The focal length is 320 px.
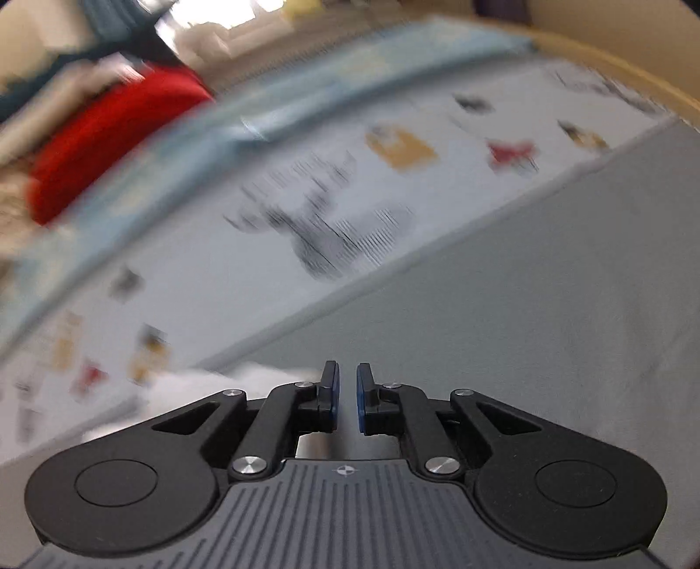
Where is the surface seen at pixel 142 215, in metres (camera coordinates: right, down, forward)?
(-0.397, -0.153, 0.543)

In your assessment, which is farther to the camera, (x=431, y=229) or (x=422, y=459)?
(x=431, y=229)

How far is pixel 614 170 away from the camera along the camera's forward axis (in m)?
0.27

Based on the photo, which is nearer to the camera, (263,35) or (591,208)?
(591,208)

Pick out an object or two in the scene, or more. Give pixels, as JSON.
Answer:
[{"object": "garment", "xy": [210, 385]}]

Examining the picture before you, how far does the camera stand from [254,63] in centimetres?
96.9

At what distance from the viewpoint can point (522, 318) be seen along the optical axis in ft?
0.72

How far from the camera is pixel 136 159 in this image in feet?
2.01

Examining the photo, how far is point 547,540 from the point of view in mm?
33

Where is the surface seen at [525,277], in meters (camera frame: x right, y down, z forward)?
(0.147, -0.013, 0.240)

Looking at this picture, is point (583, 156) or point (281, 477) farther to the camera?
point (583, 156)

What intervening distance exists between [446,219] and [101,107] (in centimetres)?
84.9

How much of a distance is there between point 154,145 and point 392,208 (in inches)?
24.30

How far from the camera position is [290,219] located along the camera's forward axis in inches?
15.00

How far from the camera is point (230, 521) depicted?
0.137 ft

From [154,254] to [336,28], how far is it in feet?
3.66

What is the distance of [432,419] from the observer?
0.08 metres

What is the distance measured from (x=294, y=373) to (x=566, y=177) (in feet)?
1.14
